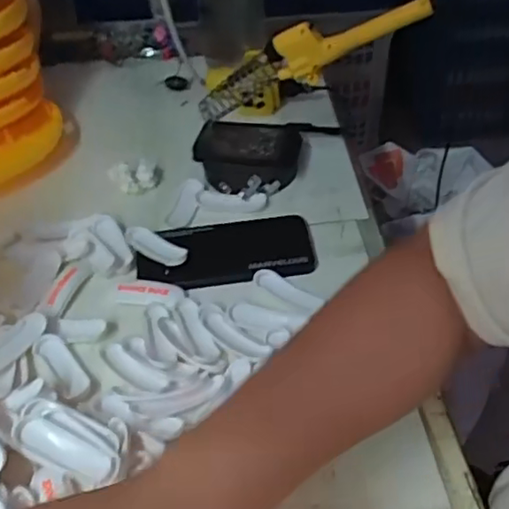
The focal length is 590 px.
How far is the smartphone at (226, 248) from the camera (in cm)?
54.5
